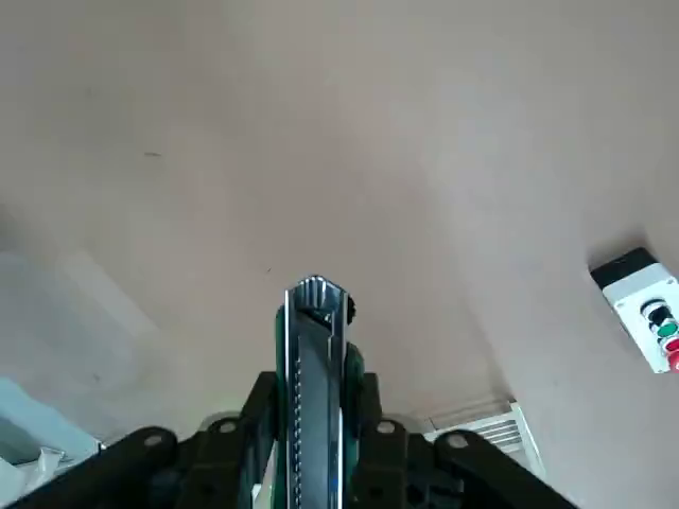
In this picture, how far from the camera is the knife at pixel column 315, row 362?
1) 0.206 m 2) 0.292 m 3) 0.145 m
3
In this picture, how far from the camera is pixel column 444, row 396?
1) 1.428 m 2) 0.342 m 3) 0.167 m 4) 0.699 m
4
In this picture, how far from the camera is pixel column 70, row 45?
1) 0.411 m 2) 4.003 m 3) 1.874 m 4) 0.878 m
1
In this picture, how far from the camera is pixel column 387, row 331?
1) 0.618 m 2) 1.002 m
1
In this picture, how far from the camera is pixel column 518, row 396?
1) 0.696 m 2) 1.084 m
1
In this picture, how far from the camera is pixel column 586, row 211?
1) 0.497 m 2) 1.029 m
1
